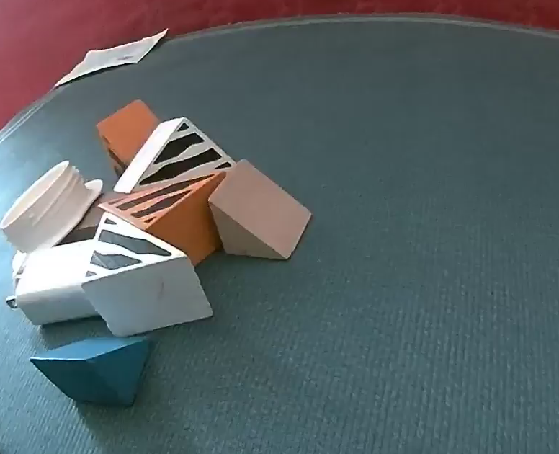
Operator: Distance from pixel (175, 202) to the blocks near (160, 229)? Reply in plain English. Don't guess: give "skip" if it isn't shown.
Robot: Around 0.5 inches, point to point.
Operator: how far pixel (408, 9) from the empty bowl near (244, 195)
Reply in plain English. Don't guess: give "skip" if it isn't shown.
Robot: skip
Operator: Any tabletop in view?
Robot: Yes
